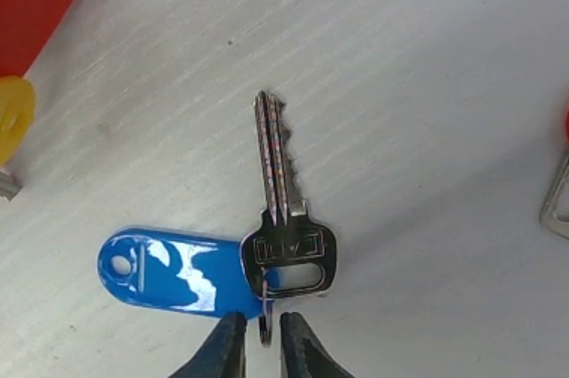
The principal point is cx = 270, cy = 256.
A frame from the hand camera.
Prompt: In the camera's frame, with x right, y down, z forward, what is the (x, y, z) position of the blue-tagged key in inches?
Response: -1.2, 0.1, 6.2

